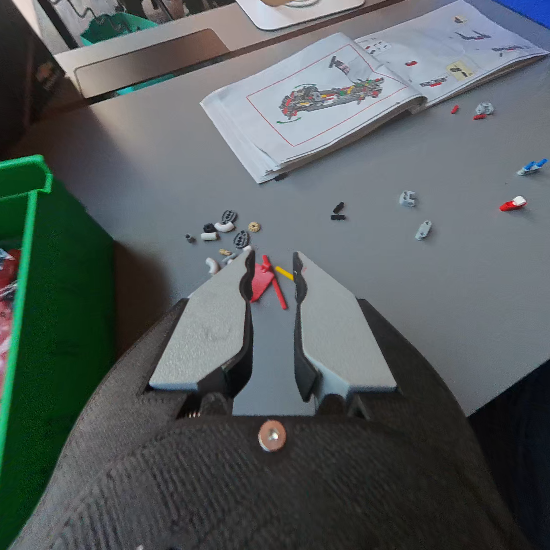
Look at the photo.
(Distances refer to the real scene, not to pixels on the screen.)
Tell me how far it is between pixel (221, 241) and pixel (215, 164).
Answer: Approx. 11.9 cm
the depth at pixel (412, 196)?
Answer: Approx. 27.6 cm
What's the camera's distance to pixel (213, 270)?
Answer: Approx. 24.1 cm
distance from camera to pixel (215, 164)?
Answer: Approx. 30.7 cm
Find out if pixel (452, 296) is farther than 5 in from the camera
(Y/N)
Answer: Y
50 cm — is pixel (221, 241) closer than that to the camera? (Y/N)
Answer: Y
